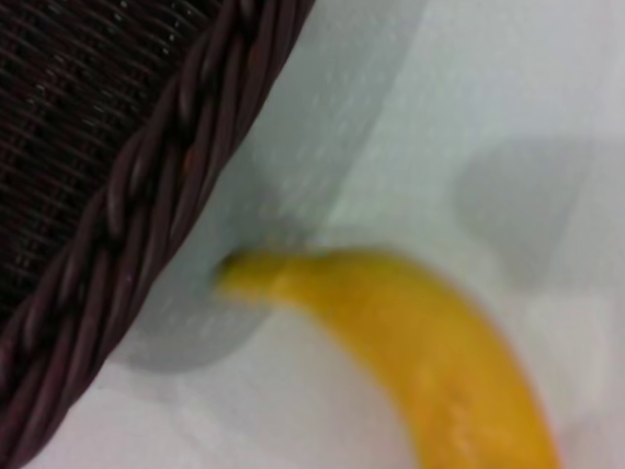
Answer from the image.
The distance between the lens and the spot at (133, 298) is 10.5 cm.
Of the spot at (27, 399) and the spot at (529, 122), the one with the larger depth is the spot at (529, 122).
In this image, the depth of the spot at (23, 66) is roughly 21.9 cm.
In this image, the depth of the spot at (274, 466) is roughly 19.9 cm.
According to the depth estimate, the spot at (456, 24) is 23.0 cm from the camera.
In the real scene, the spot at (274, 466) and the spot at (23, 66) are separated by 14.9 cm, point to point.
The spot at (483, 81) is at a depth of 22.5 cm.
